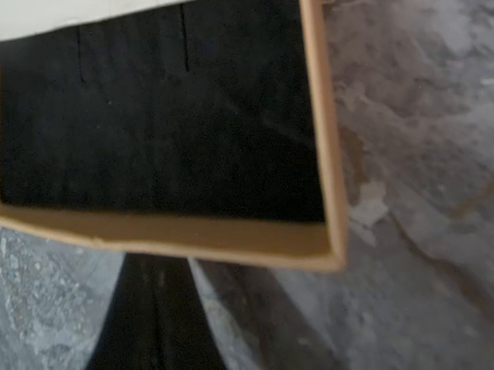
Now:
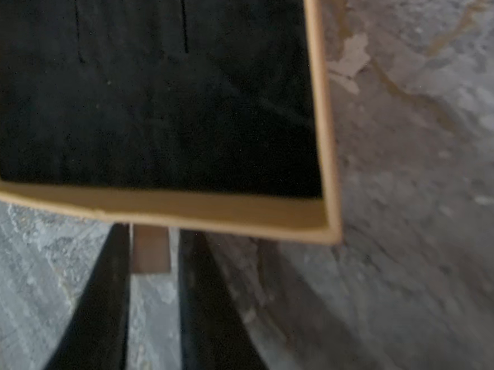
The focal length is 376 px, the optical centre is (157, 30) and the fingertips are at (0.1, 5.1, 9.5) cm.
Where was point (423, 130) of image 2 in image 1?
[447, 300]
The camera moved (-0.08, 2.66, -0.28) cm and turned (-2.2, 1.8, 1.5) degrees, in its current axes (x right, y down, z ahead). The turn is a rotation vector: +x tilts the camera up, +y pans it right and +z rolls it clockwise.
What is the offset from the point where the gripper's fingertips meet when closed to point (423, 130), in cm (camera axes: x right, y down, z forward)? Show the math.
Match in image 1: (447, 300)
Lens distortion: small
Without the rotation = (447, 300) rotated by (2.2, -1.8, -1.5) degrees = (428, 266)
Shift in y = 266 − 130 = 136 px
Pixels from centre = 266 − 30 = 236 px
Depth = (focal length × move down − pixels from centre × move ahead) ÷ shift = (376 × 2.66 − 236 × (-0.28)) ÷ 136 = (1000.16 − (-66.08)) ÷ 136 = 1066.24 ÷ 136 = 7.8 cm
Right of the camera = (x − centre x) × depth ÷ focal length = (423 − 157) × 7.8 ÷ 376 = 5.5 cm
Down from the camera = (y − centre y) × depth ÷ focal length = (130 − 30) × 7.8 ÷ 376 = 2.1 cm
Offset = (right, down, depth) − fingertips = (5.5, 2.1, 7.8) − (0.1, 5.1, 9.5) = (5.4, -3.0, -1.7) cm
Would the fingertips close on that exact spot? no
